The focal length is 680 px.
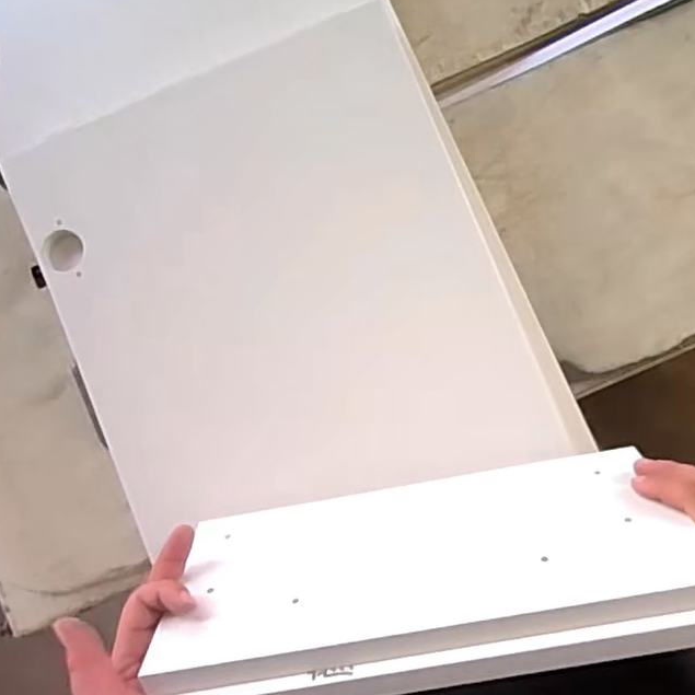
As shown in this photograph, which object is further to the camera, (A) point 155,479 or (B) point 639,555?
(A) point 155,479

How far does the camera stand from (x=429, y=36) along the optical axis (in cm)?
65.3

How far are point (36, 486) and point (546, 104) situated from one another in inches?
23.42

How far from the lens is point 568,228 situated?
2.038 feet

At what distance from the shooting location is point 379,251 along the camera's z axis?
1.999 feet

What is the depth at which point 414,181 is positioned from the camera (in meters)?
0.60

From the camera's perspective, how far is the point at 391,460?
1.928 feet

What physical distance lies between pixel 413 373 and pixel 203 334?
0.603 ft

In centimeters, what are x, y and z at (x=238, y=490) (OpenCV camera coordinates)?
(-9.3, 12.3, 57.5)

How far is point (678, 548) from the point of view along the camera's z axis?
0.39 meters

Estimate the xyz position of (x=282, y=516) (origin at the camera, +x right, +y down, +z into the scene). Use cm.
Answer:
(-5.0, 13.3, 52.4)

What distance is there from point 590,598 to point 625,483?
0.368ft

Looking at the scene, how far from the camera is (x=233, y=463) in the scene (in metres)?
0.58

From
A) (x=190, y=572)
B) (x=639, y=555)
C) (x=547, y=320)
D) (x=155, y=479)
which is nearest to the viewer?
(x=639, y=555)

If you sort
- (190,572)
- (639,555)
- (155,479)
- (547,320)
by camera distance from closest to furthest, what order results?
(639,555), (190,572), (155,479), (547,320)

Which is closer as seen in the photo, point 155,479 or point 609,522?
point 609,522

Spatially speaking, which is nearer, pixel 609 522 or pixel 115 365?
pixel 609 522

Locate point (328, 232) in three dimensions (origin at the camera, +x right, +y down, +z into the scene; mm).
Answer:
(-15, -100, 610)

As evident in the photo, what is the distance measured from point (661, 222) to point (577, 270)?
8.7 cm

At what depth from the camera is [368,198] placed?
1.993 feet

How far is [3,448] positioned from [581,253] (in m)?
0.57

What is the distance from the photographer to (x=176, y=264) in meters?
0.59

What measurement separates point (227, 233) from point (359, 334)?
0.468ft
